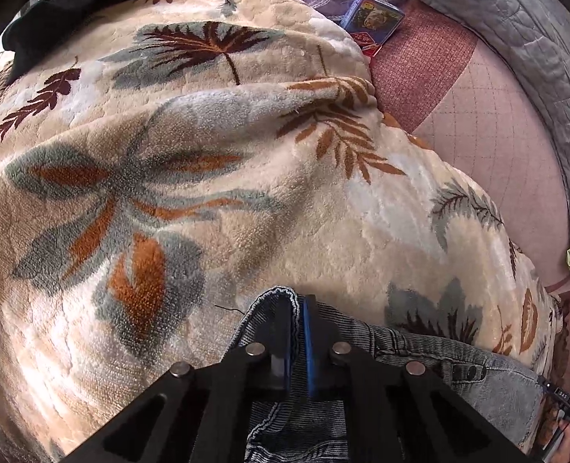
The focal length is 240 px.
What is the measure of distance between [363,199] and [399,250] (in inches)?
1.87

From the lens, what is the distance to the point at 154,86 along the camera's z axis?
139 mm

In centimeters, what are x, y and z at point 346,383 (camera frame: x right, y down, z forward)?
(1.8, 4.6, 6.0)

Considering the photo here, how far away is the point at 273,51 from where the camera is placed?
16.8 cm

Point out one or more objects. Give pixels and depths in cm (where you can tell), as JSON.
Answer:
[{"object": "cream fleece blanket", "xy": [215, 206], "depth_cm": 11.9}, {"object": "pink quilted mattress", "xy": [489, 127]}, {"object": "grey quilt", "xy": [547, 50]}]

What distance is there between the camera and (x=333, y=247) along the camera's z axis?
148 millimetres

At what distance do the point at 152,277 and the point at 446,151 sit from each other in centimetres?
35.6

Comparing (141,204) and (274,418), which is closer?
(274,418)

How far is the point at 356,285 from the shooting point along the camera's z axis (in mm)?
145

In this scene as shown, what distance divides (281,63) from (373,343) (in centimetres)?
22.3

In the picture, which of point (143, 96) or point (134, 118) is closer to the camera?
point (134, 118)

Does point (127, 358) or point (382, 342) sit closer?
point (127, 358)

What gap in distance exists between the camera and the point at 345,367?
0.07 metres

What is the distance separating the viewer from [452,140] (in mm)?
251

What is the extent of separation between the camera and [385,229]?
0.17 meters

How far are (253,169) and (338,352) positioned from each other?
109 millimetres

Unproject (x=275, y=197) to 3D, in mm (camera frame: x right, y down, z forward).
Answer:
(-5, -19, 133)

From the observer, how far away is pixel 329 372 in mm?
65
